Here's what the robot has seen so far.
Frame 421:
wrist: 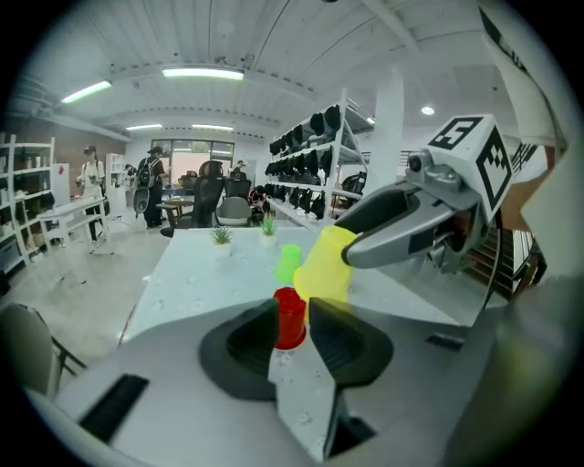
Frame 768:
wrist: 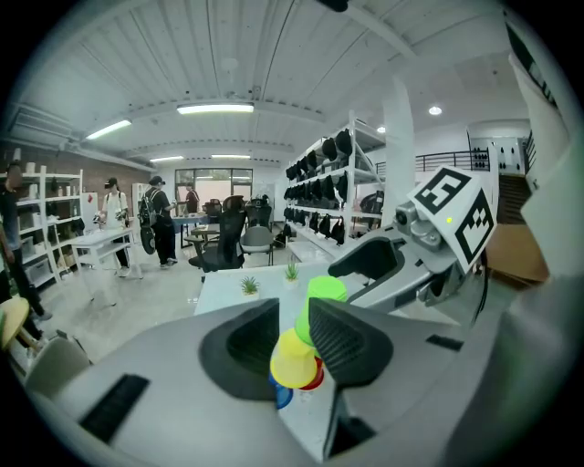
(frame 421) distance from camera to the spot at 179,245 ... 38.3cm
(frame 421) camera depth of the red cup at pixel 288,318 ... 16.0cm
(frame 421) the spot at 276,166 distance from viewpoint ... 215.6cm
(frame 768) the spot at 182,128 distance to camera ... 223.3cm
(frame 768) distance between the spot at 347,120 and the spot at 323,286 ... 283.9cm
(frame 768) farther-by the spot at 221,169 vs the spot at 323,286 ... 432.3cm
